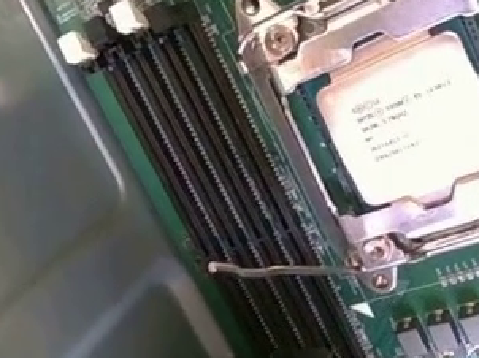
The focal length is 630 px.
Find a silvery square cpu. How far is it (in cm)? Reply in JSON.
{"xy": [408, 130], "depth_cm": 17.0}
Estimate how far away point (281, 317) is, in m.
0.21
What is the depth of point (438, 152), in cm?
17.0
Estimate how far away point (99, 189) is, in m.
0.20
